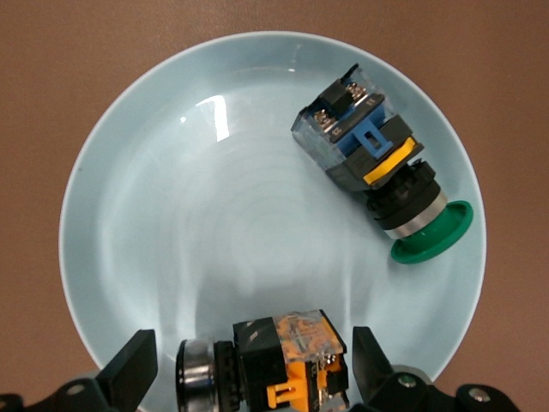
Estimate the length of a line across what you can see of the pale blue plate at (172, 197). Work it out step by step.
Physical size ≈ 18.1 cm
Edges: (59, 229), (484, 209)
Size in the image = sqrt((484 - 59)^2 + (229 - 209)^2) = 425 px
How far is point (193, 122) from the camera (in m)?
0.156
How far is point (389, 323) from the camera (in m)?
0.165
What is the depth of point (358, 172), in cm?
12.6
